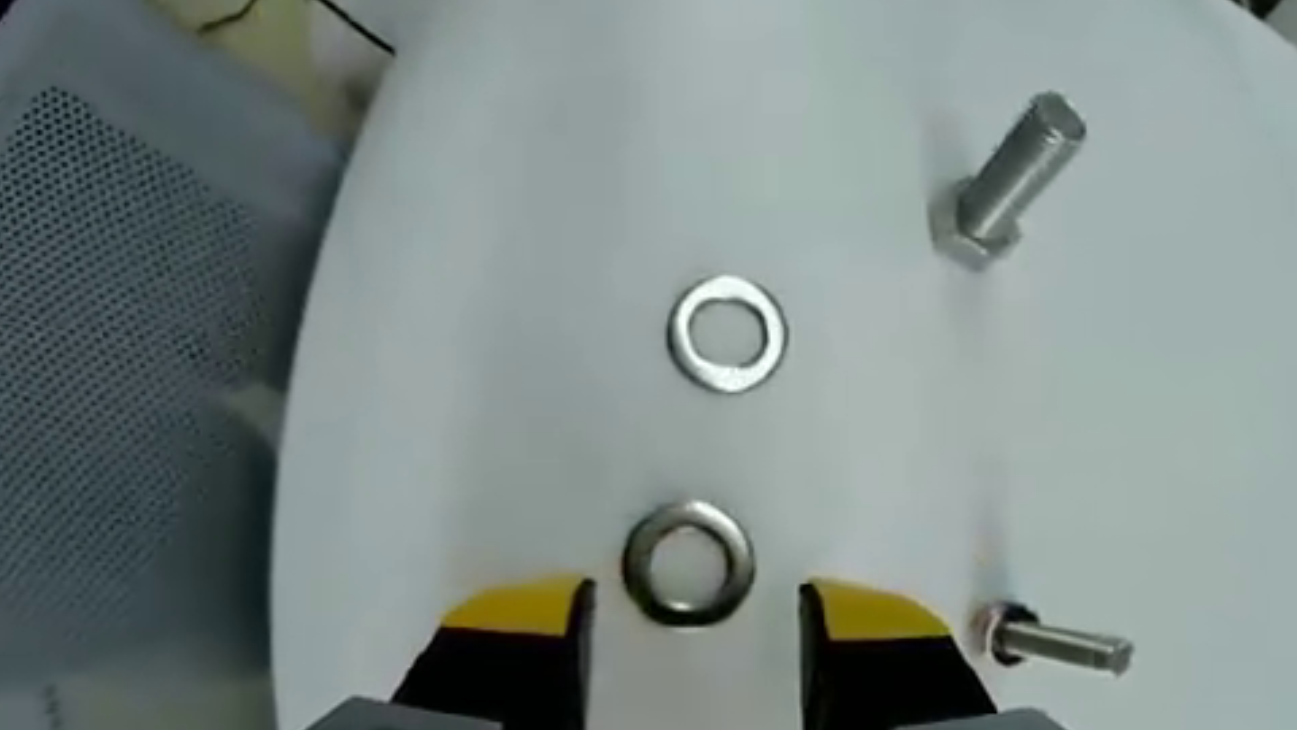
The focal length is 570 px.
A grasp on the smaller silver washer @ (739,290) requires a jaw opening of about 3.5 cm.
